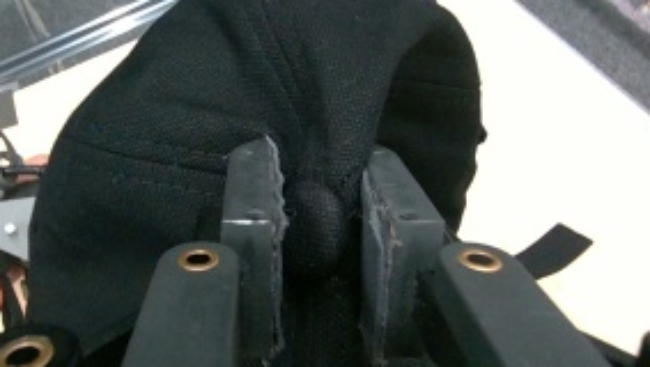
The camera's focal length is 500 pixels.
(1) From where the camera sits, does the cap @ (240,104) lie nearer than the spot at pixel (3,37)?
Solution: yes
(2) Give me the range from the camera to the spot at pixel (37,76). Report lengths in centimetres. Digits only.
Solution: 118.9
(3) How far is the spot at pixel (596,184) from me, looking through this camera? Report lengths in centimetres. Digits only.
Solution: 46.5
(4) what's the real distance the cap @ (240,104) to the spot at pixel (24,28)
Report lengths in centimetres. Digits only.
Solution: 144.4
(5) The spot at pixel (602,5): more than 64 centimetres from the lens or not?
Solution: yes
